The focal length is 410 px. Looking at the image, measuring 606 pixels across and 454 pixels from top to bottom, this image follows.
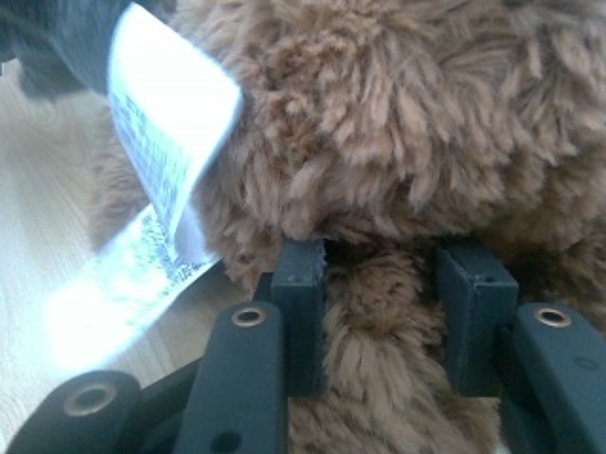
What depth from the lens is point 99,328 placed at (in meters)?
0.189

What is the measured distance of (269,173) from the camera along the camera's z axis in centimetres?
8.5

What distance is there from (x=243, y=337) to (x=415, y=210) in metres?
0.041

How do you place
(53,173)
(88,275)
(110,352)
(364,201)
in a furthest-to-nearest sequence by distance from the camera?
(53,173) → (88,275) → (110,352) → (364,201)

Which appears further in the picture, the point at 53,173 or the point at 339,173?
the point at 53,173

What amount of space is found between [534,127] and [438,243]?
3.0 centimetres

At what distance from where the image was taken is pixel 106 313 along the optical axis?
19.4cm

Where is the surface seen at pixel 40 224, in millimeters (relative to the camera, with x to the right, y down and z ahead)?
(-149, -2, 249)

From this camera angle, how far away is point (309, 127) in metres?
0.079

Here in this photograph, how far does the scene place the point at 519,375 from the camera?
0.208ft

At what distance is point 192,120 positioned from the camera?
0.091m

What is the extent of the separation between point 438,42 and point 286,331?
5.9 cm

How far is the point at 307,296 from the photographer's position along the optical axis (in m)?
0.075

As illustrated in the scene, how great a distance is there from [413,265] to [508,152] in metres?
0.030

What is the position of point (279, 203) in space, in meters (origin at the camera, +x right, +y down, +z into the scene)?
(-0.005, -0.005, 0.086)

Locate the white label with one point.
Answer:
[167, 122]

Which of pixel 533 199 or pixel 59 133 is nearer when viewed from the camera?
pixel 533 199

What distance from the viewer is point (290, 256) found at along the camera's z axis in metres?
0.085
